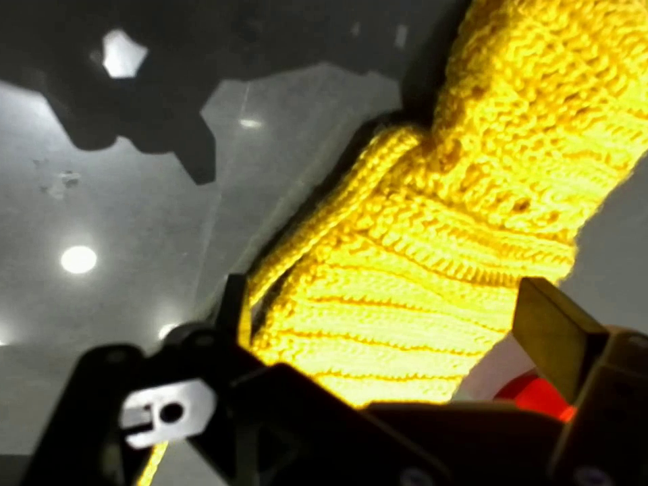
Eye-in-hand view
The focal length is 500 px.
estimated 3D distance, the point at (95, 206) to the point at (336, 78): 10 centimeters
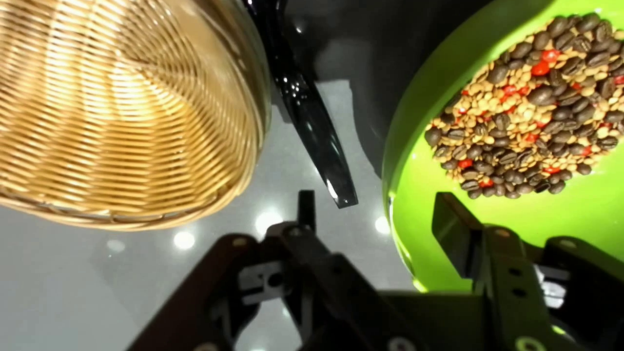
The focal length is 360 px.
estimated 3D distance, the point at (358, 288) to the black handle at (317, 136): 15 centimeters
